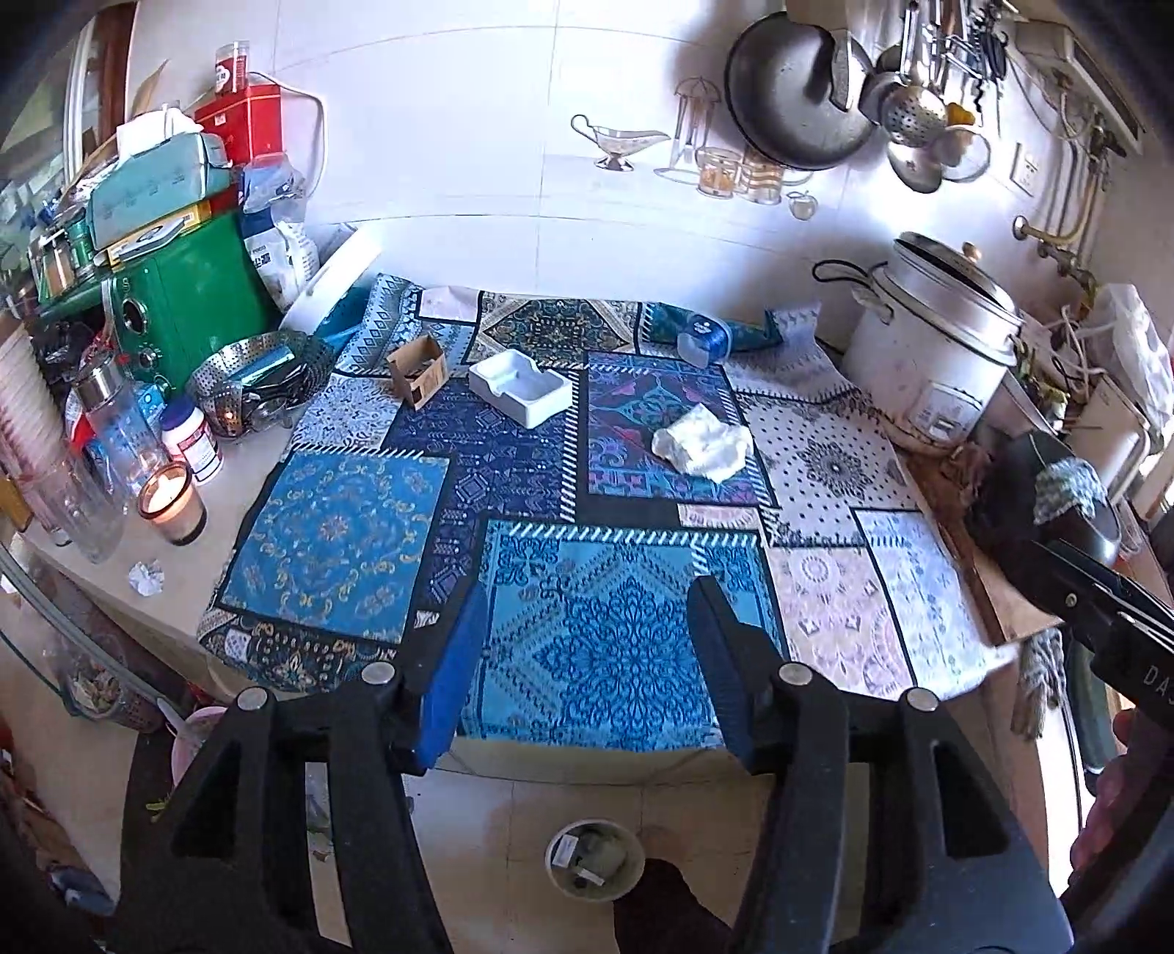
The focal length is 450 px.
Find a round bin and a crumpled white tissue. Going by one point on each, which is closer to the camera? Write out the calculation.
Round bin: pixel (593, 859), depth ≈ 64.7 cm
Crumpled white tissue: pixel (700, 443), depth ≈ 46.0 cm
Comparison: 46.0 < 64.7
Closer: crumpled white tissue
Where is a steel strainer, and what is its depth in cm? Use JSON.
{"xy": [257, 381], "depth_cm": 40.6}
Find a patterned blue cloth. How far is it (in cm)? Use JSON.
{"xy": [588, 632], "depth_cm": 32.5}
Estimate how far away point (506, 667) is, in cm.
29.8
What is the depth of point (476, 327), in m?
0.627
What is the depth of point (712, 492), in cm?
43.9
